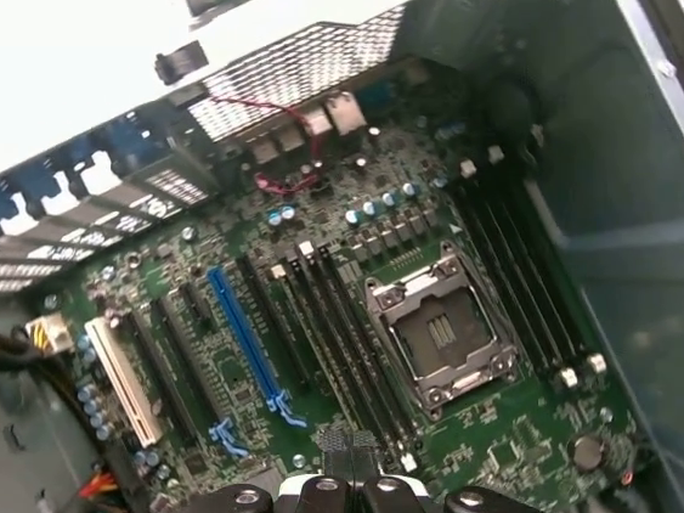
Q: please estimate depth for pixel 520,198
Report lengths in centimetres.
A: 32.4 cm
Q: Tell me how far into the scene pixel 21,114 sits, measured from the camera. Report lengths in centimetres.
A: 31.8 cm
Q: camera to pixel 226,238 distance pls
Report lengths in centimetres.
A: 31.4 cm
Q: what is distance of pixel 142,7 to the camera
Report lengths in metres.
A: 0.325 m
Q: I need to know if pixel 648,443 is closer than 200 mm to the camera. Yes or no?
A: no
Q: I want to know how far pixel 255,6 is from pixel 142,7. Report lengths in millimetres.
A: 208 mm
